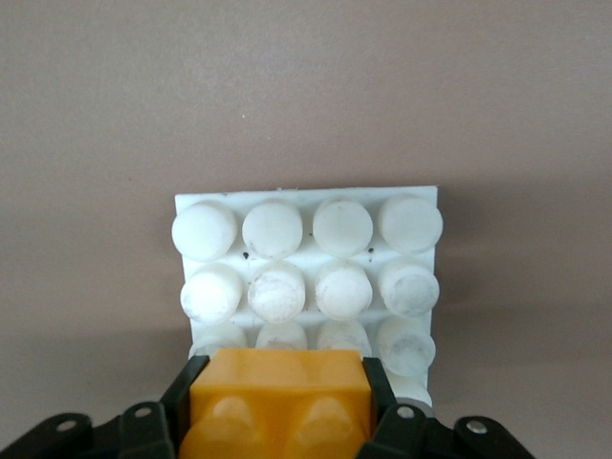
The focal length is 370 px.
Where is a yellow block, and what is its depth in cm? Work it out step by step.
Location: (266, 404)
Endpoints: (190, 404), (369, 404)
Size in pixels = 369 - 190 = 179 px
Actual size: about 6.0 cm
Distance = focal length * actual size / size in pixels = 370 * 6.0 / 179 = 12.4 cm
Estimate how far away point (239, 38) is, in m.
0.17
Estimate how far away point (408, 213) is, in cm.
16.9
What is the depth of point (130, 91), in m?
0.17
